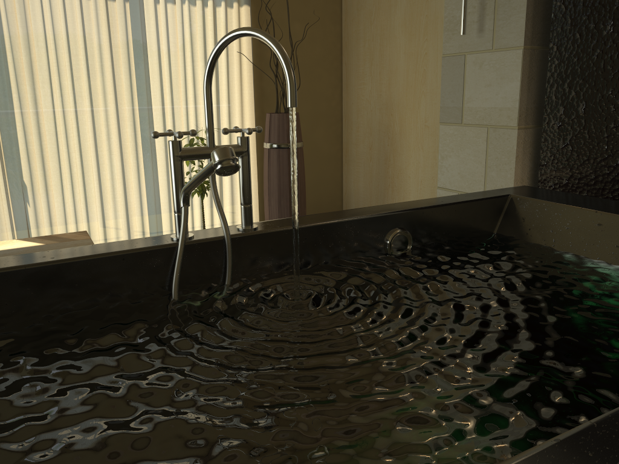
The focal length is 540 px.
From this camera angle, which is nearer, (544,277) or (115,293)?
(115,293)

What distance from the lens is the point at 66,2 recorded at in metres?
2.89

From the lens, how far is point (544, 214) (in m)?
1.57

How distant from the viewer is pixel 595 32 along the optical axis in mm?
1846

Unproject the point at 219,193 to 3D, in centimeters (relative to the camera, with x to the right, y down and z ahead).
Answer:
(-60, -20, 354)

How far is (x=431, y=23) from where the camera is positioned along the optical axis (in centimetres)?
297

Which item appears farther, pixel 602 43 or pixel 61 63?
pixel 61 63

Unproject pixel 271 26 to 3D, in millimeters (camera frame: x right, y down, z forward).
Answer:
(-252, -1295, 3512)

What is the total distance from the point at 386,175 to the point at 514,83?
1.43 m

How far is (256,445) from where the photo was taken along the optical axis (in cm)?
69

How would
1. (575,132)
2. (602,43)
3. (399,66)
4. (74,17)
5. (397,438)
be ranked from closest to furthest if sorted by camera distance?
(397,438)
(602,43)
(575,132)
(74,17)
(399,66)

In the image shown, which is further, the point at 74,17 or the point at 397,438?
the point at 74,17

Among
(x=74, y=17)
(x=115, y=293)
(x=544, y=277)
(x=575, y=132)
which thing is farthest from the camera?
(x=74, y=17)

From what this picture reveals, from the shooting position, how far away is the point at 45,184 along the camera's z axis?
303 cm

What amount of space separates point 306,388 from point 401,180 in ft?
8.83

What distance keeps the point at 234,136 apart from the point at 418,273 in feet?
7.87

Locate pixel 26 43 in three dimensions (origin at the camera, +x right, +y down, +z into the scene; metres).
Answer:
(-1.50, -0.96, 2.85)

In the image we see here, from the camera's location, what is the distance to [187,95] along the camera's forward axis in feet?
10.8

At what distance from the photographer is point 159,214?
132 inches

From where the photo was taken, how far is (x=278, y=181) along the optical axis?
2898 mm

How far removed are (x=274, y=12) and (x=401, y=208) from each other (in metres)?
2.45

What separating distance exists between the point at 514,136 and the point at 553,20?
45cm

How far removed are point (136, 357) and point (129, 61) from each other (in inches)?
102
